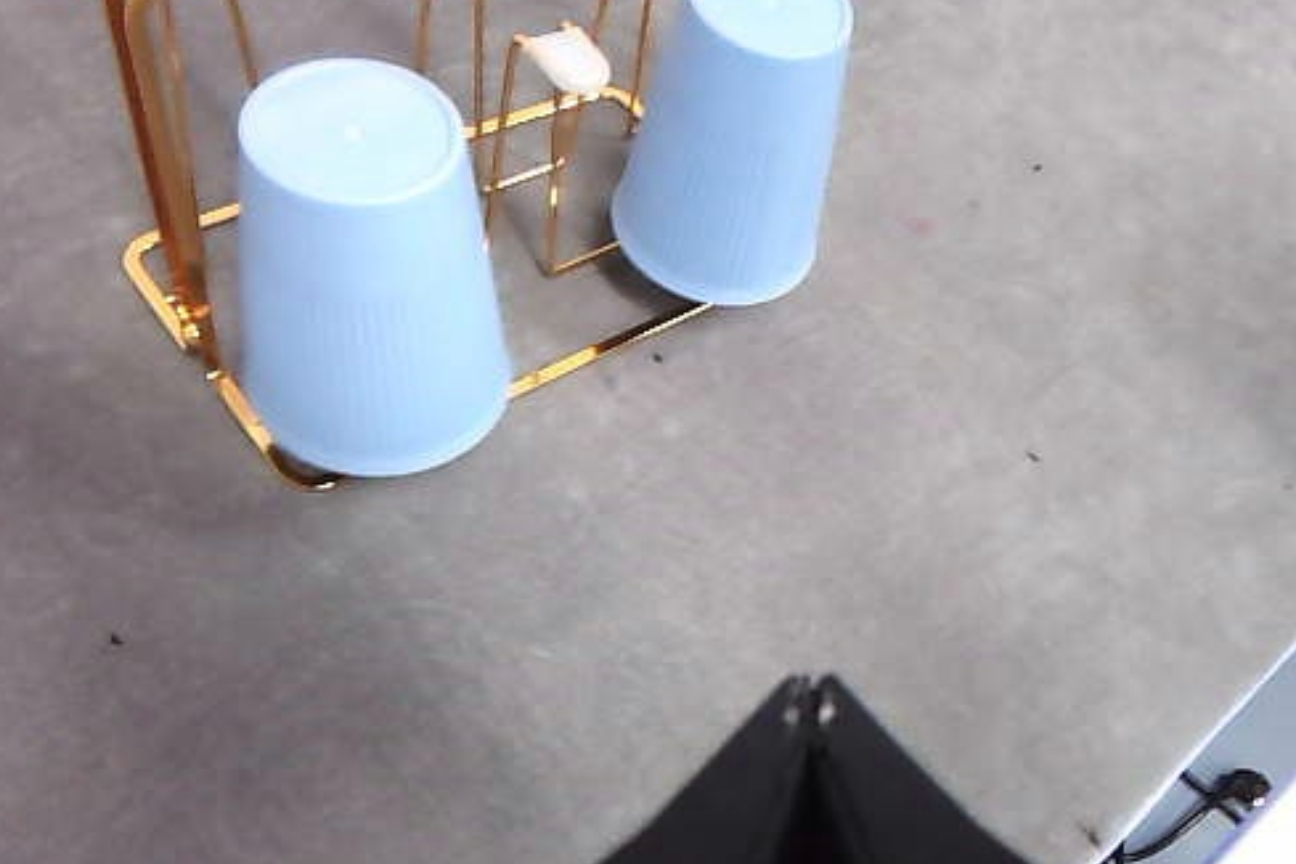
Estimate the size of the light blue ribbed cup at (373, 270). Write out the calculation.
Physical span ≈ 12.7 cm
Endpoints: (368, 61), (378, 474)
Apparent span = √((378 − 368)² + (474 − 61)²) = 413 px
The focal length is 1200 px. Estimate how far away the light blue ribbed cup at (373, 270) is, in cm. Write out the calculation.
Distance = focal length × physical span / apparent span = 1200 × 12.7 / 413 = 36.9 cm
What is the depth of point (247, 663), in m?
0.39
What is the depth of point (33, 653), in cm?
37.1
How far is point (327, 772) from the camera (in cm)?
37.6
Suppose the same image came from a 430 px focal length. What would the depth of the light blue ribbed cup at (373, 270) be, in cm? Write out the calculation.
Distance = focal length × physical span / apparent span = 430 × 12.7 / 413 = 13.2 cm
